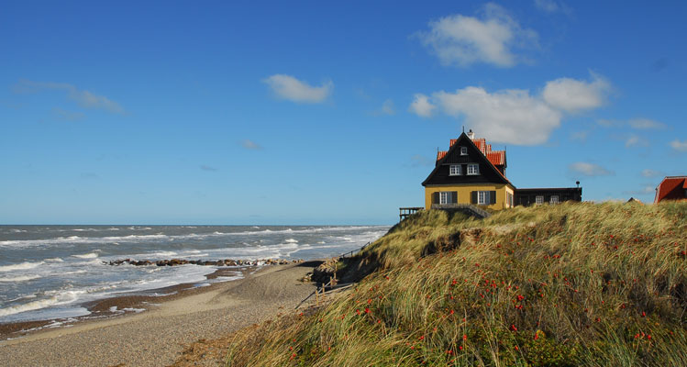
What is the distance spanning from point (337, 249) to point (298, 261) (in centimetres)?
1367

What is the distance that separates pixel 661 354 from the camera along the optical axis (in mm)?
5723

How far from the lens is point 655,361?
563 centimetres

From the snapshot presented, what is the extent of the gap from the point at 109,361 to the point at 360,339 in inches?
369

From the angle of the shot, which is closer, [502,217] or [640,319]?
[640,319]

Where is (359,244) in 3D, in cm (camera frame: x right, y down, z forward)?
(218, 854, 6334)

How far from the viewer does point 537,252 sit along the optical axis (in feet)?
33.4

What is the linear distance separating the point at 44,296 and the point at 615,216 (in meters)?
26.4

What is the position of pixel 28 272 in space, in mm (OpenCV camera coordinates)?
(-23122, 6573, 33250)

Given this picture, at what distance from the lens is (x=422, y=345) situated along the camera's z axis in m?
6.32

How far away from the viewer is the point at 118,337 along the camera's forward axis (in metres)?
15.1

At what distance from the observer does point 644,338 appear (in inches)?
240

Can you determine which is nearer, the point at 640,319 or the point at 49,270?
the point at 640,319

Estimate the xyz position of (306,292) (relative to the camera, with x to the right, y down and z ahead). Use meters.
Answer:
(-1.83, 5.42, 22.55)

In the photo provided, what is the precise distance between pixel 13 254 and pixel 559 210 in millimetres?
54359

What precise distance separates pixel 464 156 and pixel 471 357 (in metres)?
28.8

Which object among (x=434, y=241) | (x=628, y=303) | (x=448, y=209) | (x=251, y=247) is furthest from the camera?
(x=251, y=247)

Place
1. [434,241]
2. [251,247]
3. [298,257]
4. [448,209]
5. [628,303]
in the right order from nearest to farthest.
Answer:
[628,303]
[434,241]
[448,209]
[298,257]
[251,247]

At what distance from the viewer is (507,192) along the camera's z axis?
34.2 metres

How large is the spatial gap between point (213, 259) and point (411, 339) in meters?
43.4

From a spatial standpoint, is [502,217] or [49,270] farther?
[49,270]

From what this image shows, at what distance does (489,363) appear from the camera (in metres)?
5.95

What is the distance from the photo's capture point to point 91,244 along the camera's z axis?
216ft
